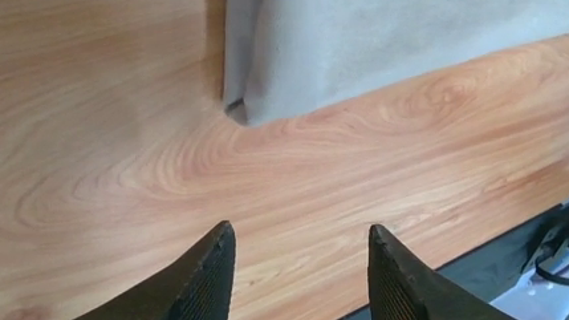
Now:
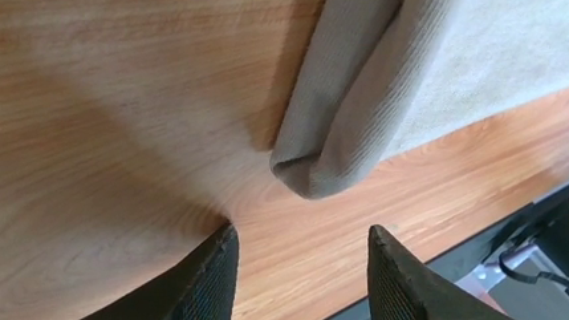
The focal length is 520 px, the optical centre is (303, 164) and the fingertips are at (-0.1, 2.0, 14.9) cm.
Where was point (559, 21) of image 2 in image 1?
out of view
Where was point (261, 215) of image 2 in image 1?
[236, 167]
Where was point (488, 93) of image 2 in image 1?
[403, 44]
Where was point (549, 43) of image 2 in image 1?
out of view
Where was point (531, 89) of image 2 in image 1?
[447, 41]
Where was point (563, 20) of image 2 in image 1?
out of view
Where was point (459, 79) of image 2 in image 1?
[368, 30]
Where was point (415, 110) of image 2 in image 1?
[338, 60]
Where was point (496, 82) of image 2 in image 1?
[408, 34]
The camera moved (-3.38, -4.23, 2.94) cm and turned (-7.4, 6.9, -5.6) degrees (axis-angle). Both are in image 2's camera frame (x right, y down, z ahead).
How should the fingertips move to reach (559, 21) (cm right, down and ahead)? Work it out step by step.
In image 1: out of view, so can't triangulate
Depth ≈ 14.5 cm
Right of the camera = (x - centre x) · depth / focal length = (559 - 303) · 14.5 / 520 = 7.1 cm
Down from the camera = (y - centre y) · depth / focal length = (21 - 164) · 14.5 / 520 = -4.0 cm
From the fingertips = (right, down, depth) - fingertips = (7.1, -4.0, 14.5) - (-0.1, 2.0, 14.9) = (7.2, -6.0, -0.4) cm
Would the fingertips close on that exact spot? no
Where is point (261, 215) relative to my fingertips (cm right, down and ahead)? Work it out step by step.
In image 1: (236, 167)
Lens distortion: small
Corrected for the turn = (236, 167) rotated by (7.4, -6.9, 5.6) degrees = (174, 89)
Parallax in y = 89 - 215 = -126 px
Pixels from centre = 89 - 164 = -75 px
Depth = (focal length · move down - pixels from centre · move ahead) / parallax = (520 · (-4.23) - (-75) · 2.94) / (-126) = (-2199.6 - (-220.5)) / (-126) = -1979.1 / (-126) = 15.7 cm
Right of the camera = (x - centre x) · depth / focal length = (261 - 303) · 15.7 / 520 = -1.3 cm
Down from the camera = (y - centre y) · depth / focal length = (215 - 164) · 15.7 / 520 = 1.5 cm
From the fingertips = (right, down, depth) - fingertips = (-1.3, 1.5, 15.7) - (-0.1, 2.0, 14.9) = (-1.2, -0.5, 0.8) cm
Would the fingertips close on that exact spot? maybe
